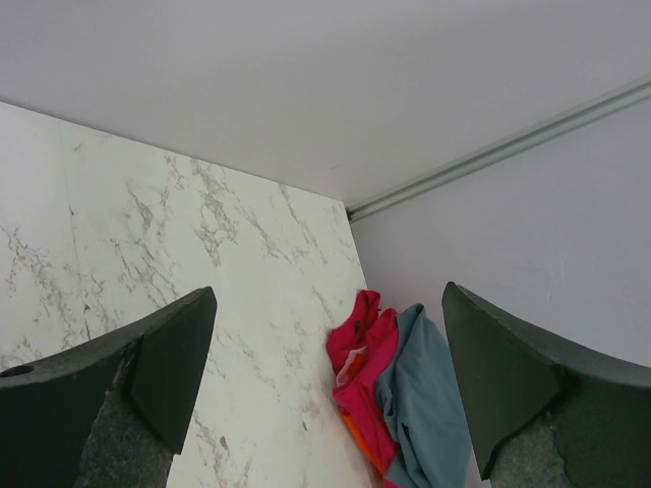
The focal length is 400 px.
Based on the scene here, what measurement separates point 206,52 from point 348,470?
1.701 ft

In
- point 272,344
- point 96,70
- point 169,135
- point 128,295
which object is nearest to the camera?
point 96,70

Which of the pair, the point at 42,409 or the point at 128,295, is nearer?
the point at 42,409

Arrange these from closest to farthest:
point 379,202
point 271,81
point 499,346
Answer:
point 499,346 → point 271,81 → point 379,202

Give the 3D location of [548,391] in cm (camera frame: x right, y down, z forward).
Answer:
(4.2, 2.8, 7.6)

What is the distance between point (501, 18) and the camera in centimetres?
38.4

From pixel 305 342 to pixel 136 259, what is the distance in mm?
256

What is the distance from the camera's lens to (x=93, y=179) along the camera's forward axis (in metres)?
0.362

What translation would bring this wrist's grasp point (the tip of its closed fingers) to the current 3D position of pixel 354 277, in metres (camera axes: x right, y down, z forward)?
(0.044, 0.039, 0.581)

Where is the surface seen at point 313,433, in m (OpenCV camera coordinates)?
(-0.022, 0.236, 0.496)

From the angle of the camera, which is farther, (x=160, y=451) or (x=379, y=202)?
(x=379, y=202)

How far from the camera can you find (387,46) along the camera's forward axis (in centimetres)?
38.0

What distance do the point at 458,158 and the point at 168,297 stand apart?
1.843 feet

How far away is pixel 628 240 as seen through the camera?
62.0cm

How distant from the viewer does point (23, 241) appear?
0.298 m

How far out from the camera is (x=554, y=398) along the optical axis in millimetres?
74

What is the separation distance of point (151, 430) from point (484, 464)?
89 millimetres

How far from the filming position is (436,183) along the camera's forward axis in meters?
0.762

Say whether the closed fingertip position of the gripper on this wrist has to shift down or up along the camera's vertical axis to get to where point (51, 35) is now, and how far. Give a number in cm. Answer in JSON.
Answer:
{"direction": "up", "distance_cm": 16.6}

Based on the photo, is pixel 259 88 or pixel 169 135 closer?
pixel 259 88

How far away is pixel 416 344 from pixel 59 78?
0.540m

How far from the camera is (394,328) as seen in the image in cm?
64.3

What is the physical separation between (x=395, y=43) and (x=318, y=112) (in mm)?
119

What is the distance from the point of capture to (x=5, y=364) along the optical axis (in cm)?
26.5

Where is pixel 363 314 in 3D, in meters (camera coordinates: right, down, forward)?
(0.055, 0.119, 0.686)

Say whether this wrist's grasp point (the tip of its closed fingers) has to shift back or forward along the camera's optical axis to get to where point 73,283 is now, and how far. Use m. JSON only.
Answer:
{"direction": "forward", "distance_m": 0.169}

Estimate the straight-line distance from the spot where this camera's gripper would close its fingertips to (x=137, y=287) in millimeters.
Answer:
279
